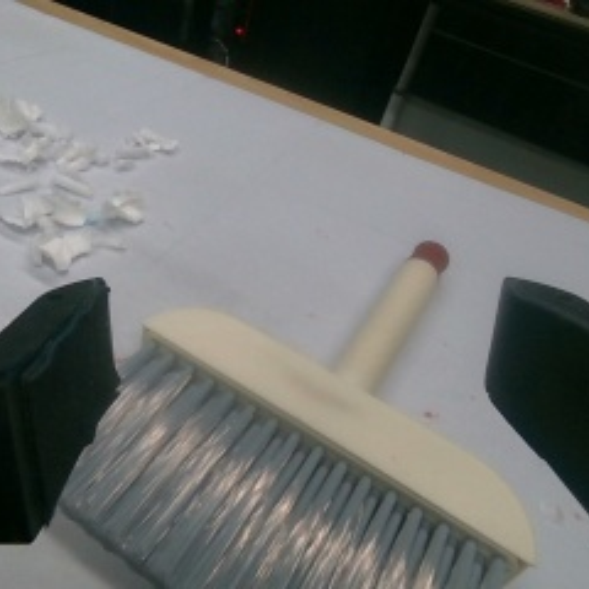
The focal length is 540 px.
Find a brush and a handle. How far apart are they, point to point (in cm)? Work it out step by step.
Brush: at (258, 479), depth ≈ 17.4 cm
Handle: at (374, 347), depth ≈ 25.3 cm
Gap in the image plane ≈ 6.5 cm
Depth gap = 25.3 − 17.4 = 7.9 cm
Distance = √(gap in the image plane² + depth gap²) = √(6.5² + 7.9²) = 10.2 cm
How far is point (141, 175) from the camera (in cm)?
34.6
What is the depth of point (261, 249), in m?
0.312
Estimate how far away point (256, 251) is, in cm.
30.9
